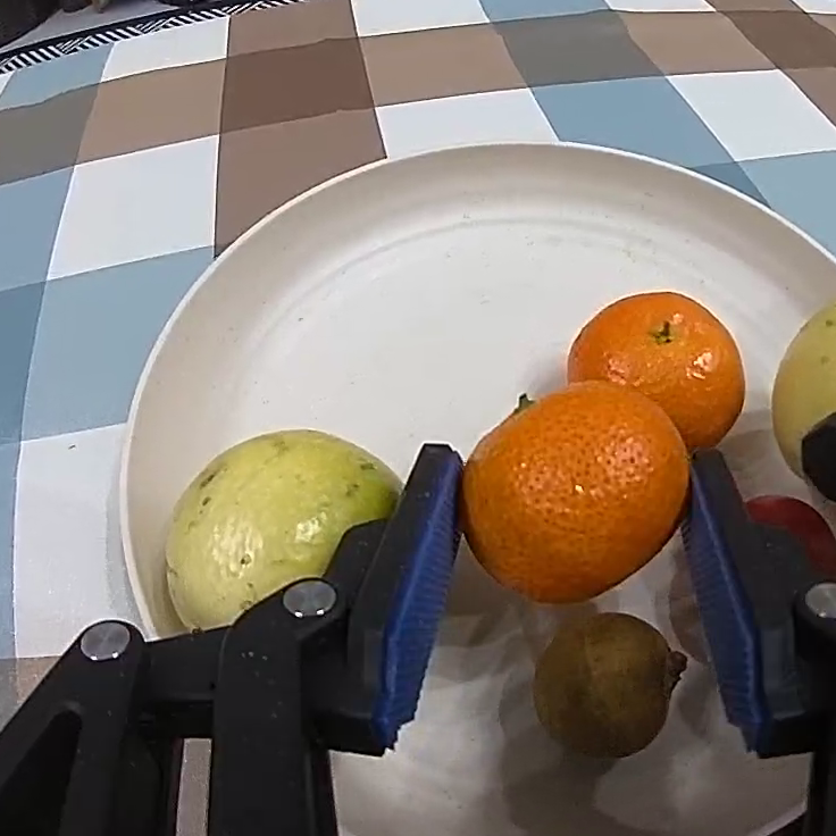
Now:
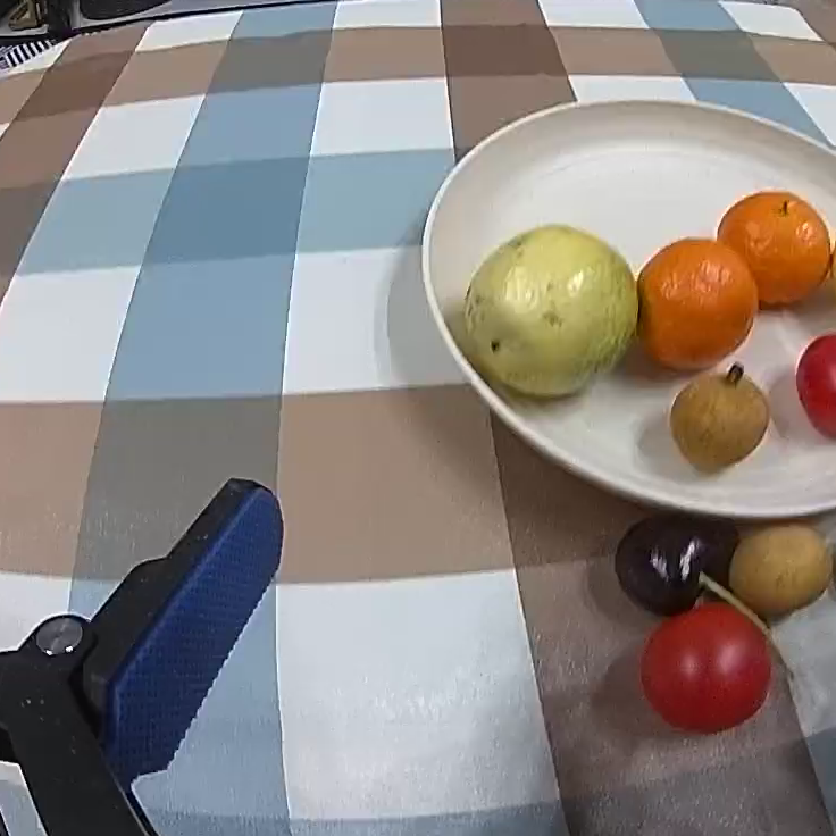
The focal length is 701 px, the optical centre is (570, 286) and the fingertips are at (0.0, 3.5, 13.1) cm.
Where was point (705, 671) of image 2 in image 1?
out of view
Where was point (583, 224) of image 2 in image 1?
[352, 378]
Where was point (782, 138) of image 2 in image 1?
[661, 177]
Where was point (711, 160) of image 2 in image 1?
[561, 220]
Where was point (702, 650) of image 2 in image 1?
out of view
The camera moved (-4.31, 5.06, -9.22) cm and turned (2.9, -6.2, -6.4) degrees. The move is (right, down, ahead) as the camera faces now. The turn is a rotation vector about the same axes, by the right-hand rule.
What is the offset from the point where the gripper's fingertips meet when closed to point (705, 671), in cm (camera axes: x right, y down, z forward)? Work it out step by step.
Same point in image 1: out of view, so can't triangulate
Depth by eye: about 14.5 cm
Right of the camera: about 3.2 cm
Down from the camera: about 9.1 cm
From the fingertips = (right, down, depth) - fingertips = (3.2, 9.1, 14.5) - (0.0, 3.5, 13.1) = (3.2, 5.6, 1.4) cm
Between the fingers? no
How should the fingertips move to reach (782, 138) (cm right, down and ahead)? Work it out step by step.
Same point in image 1: (661, 177)
Lens distortion: too large to triangulate
Depth by eye: about 31.5 cm
Right of the camera: about 10.0 cm
Down from the camera: about -7.0 cm
From the fingertips = (right, down, depth) - fingertips = (10.0, -7.0, 31.5) - (0.0, 3.5, 13.1) = (10.0, -10.5, 18.4) cm
Between the fingers? no
